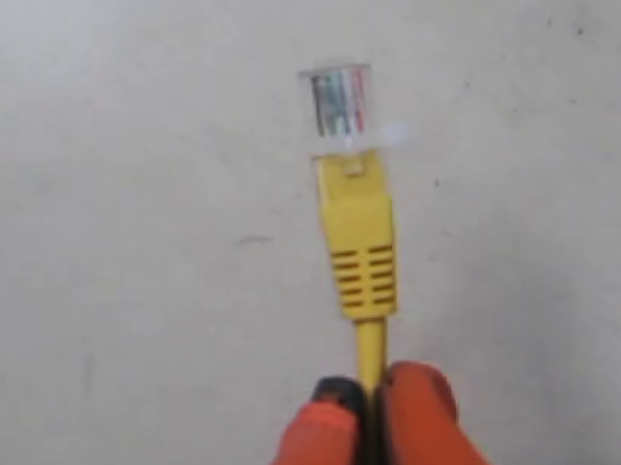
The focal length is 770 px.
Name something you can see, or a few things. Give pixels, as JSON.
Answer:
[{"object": "yellow ethernet cable", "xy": [363, 238]}]

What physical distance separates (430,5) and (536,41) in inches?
1.00

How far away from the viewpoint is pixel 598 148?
0.17 meters

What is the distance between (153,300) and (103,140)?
0.04 m

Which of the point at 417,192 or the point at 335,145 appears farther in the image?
the point at 417,192

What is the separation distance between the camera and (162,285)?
18.2 cm

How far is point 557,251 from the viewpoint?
0.17 meters

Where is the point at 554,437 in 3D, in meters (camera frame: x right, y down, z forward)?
(0.057, 0.048, 0.177)

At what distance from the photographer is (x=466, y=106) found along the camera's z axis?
0.570ft

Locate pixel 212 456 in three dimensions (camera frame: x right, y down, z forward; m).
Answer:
(-0.023, 0.053, 0.183)

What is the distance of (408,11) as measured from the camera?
0.569 ft

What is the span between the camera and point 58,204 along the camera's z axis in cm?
18.2

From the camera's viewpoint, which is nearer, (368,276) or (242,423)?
(368,276)

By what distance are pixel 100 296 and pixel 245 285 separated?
0.03m

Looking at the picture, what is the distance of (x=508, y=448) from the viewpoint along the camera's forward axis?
7.01 inches

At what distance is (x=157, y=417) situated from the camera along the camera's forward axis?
18.3cm

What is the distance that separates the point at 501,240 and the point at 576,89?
1.51 inches
